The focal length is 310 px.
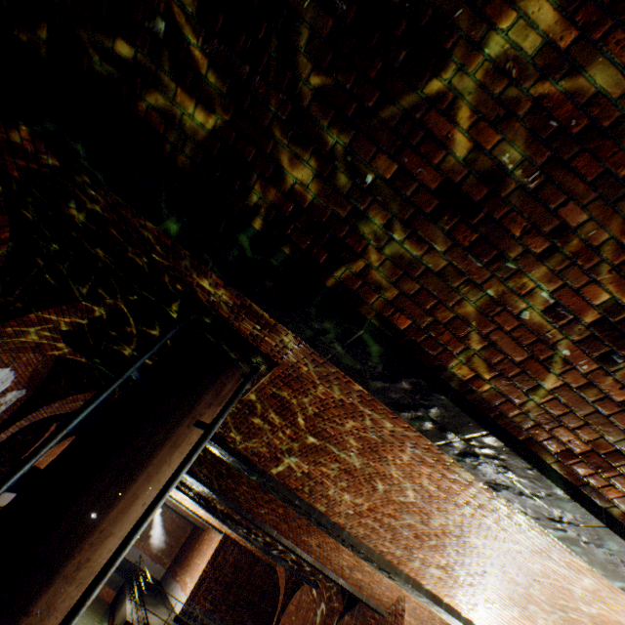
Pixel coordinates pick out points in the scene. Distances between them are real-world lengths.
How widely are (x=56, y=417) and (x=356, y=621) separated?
14135 mm

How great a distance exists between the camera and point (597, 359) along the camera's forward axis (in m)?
1.99

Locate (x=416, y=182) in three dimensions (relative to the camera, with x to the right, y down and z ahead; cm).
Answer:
(60, -76, 181)

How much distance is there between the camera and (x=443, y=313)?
7.11ft

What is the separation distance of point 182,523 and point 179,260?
29.3 metres

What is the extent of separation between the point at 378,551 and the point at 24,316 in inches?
311

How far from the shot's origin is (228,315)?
366 centimetres

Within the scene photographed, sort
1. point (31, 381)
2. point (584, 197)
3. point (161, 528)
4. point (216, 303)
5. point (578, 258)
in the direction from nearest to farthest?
1. point (584, 197)
2. point (578, 258)
3. point (216, 303)
4. point (31, 381)
5. point (161, 528)

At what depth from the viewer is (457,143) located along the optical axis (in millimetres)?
1649

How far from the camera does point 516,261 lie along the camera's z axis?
6.08 ft

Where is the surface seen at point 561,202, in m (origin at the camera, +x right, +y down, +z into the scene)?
(1.30, -0.57, 1.63)

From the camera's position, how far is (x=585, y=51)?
4.30 ft

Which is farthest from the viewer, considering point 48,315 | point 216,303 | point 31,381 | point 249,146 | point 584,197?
point 31,381

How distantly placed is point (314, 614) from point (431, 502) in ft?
48.0

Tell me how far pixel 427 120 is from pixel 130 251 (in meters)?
3.55

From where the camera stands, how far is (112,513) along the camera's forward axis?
2.79m

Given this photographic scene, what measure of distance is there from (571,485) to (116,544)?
3998mm

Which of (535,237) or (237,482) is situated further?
(237,482)

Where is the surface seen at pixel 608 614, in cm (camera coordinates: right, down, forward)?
(407, 415, 429)

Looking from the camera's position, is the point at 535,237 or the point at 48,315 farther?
the point at 48,315

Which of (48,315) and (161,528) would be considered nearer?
(48,315)

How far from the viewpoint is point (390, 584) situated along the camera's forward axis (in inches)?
367

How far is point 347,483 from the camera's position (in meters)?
5.52
